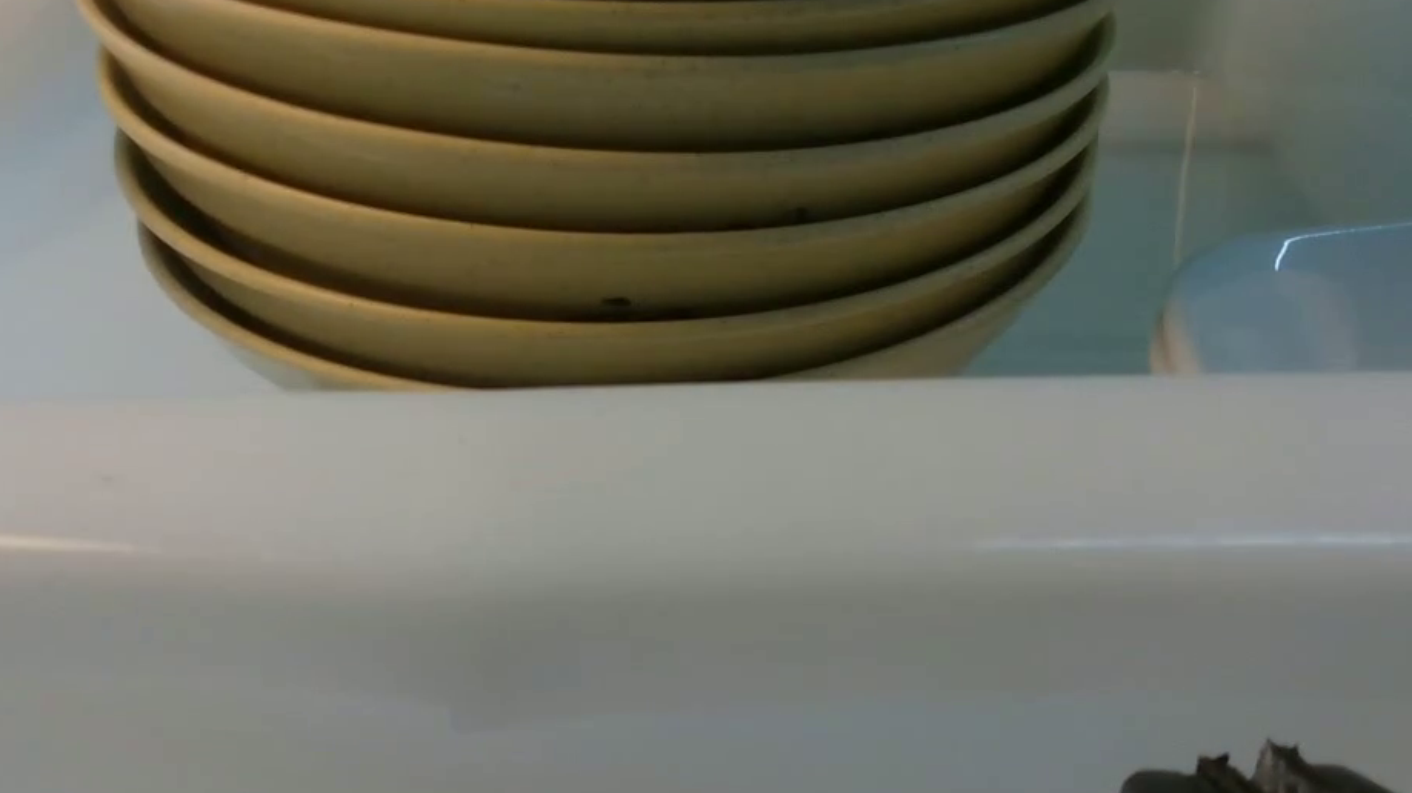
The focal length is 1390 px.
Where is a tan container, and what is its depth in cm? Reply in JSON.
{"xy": [537, 96], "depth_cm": 21.7}
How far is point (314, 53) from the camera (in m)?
0.222
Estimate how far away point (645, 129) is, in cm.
22.2
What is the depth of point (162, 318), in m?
0.430
